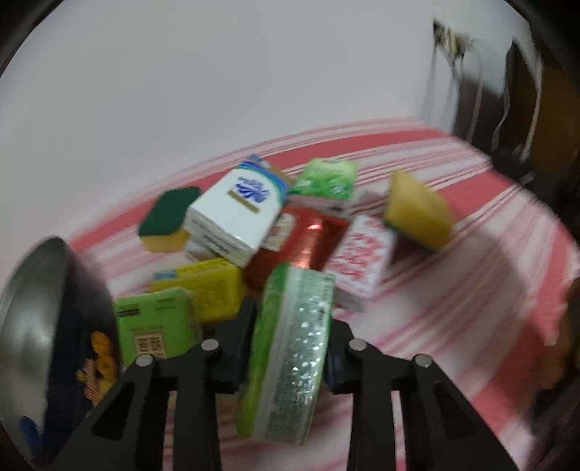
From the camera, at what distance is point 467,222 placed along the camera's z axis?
179 mm

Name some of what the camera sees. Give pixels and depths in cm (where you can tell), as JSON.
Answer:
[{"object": "green pack", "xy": [290, 348], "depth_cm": 7.3}, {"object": "tin", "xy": [44, 326]}]

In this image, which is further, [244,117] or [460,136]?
[460,136]

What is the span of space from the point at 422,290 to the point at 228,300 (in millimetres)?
135

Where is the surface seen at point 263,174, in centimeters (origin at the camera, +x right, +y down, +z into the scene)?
(-2.0, -6.1, 18.4)

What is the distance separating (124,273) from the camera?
17.7cm

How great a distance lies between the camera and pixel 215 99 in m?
0.255

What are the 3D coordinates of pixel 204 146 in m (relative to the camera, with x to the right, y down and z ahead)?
(-0.122, -0.150, 0.297)

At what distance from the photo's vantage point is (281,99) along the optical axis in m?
0.297

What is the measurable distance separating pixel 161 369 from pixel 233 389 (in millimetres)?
28

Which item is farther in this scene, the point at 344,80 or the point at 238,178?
the point at 344,80

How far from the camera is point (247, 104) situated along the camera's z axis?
28.0cm

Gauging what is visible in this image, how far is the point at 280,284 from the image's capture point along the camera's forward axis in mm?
85

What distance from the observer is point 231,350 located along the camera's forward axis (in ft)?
0.248

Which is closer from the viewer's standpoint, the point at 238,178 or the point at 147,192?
the point at 238,178

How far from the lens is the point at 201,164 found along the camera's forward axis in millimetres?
302

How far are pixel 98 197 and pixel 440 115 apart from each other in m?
0.838

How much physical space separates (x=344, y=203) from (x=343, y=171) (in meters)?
0.047
